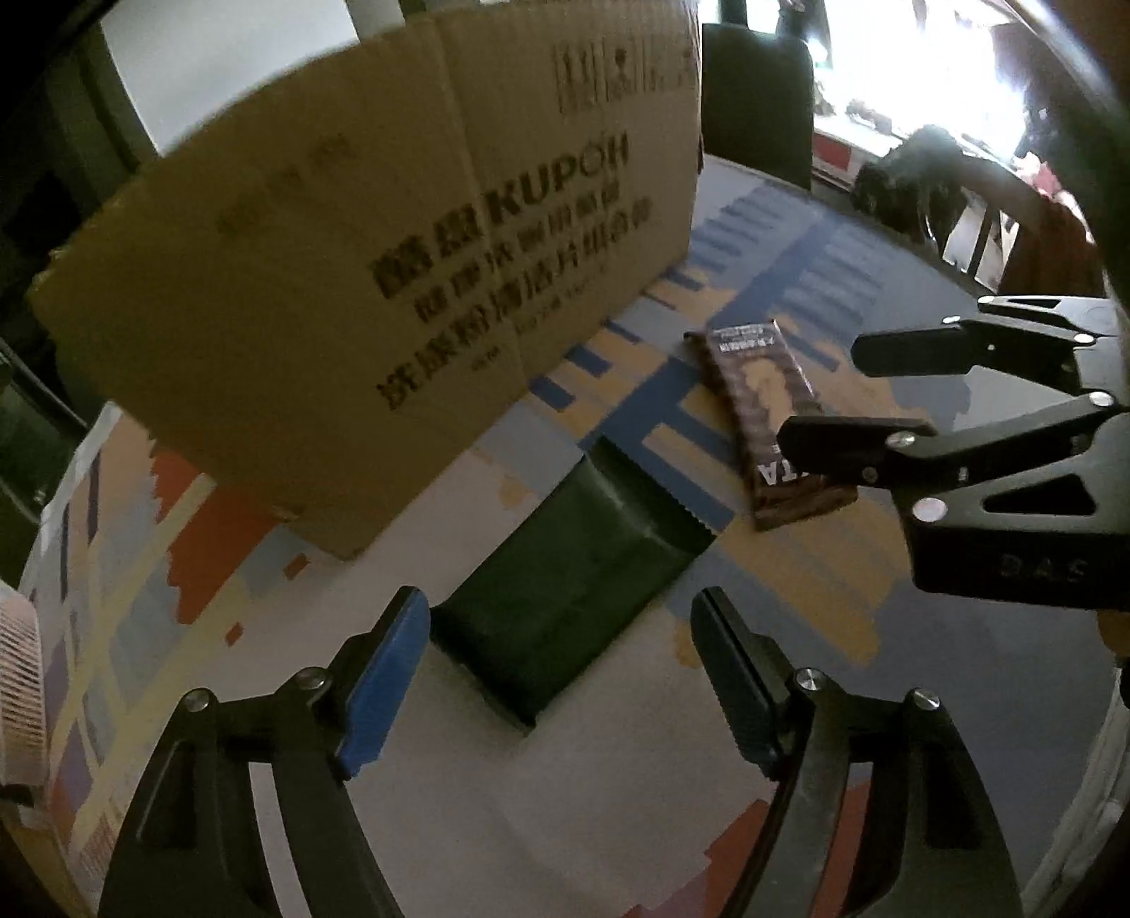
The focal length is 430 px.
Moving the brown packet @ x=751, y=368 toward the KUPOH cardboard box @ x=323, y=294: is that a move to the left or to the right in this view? left
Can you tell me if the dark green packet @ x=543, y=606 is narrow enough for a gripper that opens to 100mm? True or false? true
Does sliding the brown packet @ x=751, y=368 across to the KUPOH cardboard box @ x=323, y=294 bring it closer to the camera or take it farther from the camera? closer
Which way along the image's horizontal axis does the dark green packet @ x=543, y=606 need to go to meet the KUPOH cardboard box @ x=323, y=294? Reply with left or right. left
